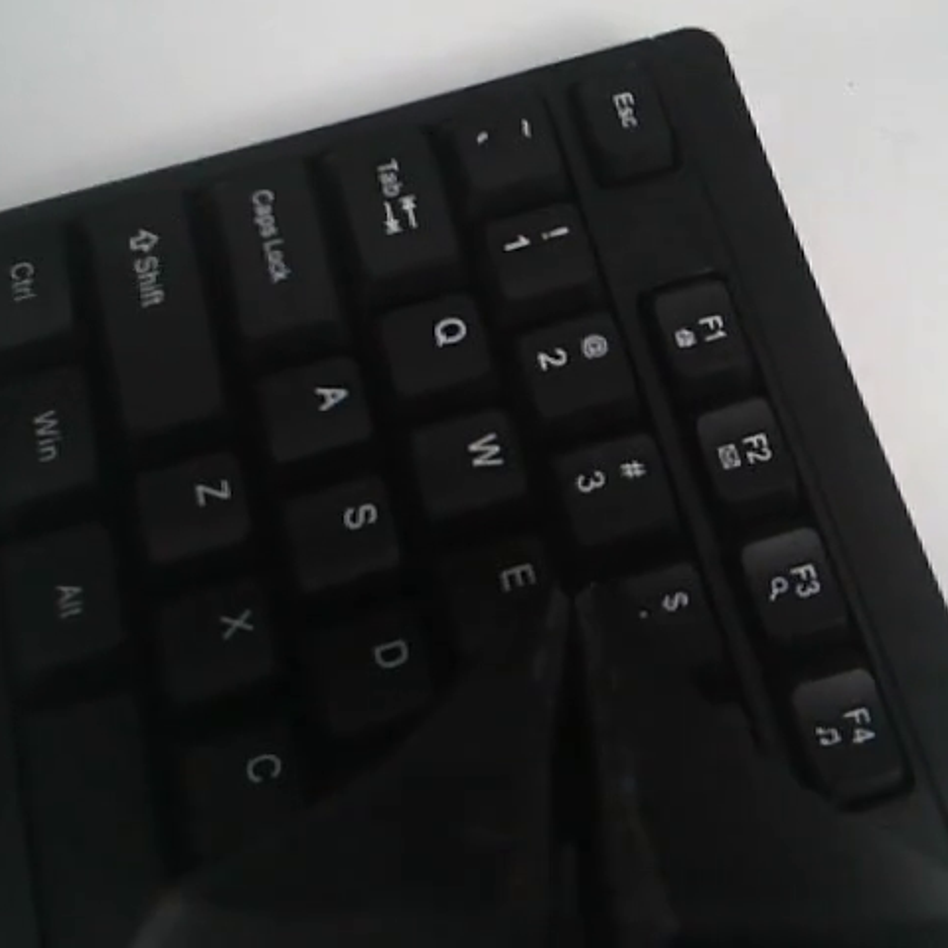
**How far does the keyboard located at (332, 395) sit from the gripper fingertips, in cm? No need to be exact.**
roughly 6 cm

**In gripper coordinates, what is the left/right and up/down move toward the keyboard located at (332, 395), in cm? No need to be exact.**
3 cm left / 3 cm up

